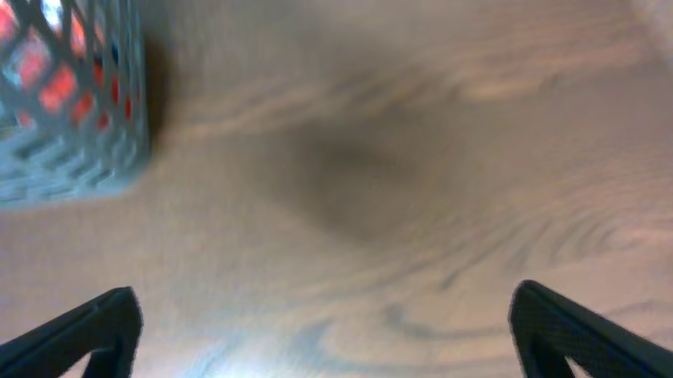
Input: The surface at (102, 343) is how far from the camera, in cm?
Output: 8.2 cm
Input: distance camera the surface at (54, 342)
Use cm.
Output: 6.7 cm
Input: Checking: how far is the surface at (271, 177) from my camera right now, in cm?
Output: 31.5 cm
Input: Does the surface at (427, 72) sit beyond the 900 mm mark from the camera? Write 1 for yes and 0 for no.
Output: 0
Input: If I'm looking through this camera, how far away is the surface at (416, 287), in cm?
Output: 29.7 cm
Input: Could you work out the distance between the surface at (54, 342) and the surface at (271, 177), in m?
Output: 0.251 m
